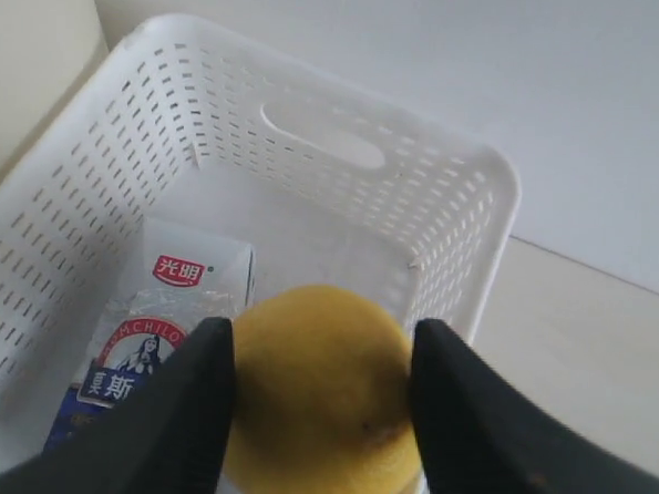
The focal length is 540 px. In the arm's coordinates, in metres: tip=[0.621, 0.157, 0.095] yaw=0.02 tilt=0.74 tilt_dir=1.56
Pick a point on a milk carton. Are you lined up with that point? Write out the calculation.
Milk carton: at (151, 340)
Going straight down, the gripper lands at: (308, 390)
Error right in the picture ≈ -0.056 m
Error up in the picture ≈ 0.013 m
Picture right, in the arm's axes = (cos(yaw), sin(yaw)) = (cos(0.02), sin(0.02)) = (1.000, 0.020)
Picture up, in the arm's axes = (-sin(yaw), cos(yaw)) = (-0.020, 1.000)
Move = error right * picture right + error up * picture up = -0.056 * (1.000, 0.020) + 0.013 * (-0.020, 1.000) = (-0.056, 0.012) m
New position = tip + move = (0.621, 0.157) + (-0.056, 0.012) = (0.565, 0.169) m
Length of the move = sqrt((-0.056)^2 + 0.012^2) = 0.057 m
Lined up (within 0.02 m)? 0.057 >= 0.02, so no
